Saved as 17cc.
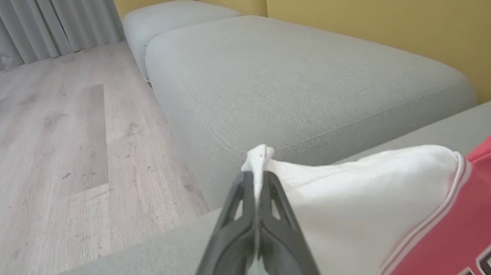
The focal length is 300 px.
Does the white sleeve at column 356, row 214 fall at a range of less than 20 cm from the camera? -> Yes
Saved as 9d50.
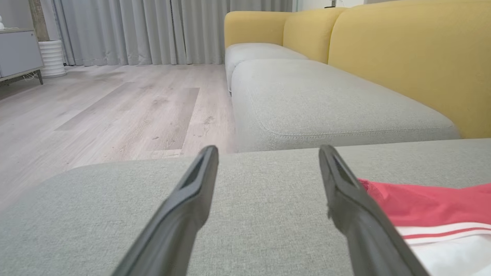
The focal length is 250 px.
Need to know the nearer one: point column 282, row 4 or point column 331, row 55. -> Point column 331, row 55
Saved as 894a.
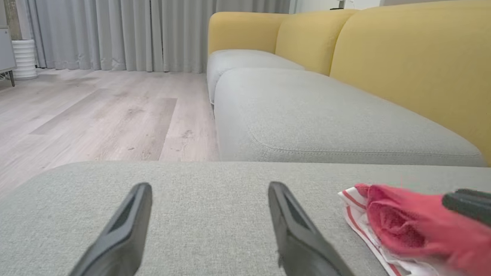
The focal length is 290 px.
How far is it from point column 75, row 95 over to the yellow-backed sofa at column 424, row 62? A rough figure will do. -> Approx. 228 cm
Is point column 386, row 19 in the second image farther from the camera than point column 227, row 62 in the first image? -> Yes
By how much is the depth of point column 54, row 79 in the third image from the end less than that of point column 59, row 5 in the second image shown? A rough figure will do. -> 78 cm
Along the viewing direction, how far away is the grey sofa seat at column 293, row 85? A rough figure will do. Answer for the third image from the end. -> Approx. 60 cm
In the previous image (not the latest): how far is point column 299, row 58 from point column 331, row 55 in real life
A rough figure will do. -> Approx. 21 cm
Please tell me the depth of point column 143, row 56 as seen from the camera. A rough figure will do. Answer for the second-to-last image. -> Approx. 344 cm
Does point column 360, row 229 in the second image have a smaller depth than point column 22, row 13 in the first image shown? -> Yes
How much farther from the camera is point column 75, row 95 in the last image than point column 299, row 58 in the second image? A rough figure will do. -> 58 cm
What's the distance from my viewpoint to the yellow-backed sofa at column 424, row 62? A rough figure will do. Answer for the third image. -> Approx. 100 cm
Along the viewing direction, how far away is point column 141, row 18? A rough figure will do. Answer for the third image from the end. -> Approx. 184 cm
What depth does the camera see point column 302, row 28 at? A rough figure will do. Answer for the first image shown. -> Approx. 103 cm
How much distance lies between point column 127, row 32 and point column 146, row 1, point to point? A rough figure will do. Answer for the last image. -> Approx. 40 cm
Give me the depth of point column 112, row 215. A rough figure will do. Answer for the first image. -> Approx. 90 cm
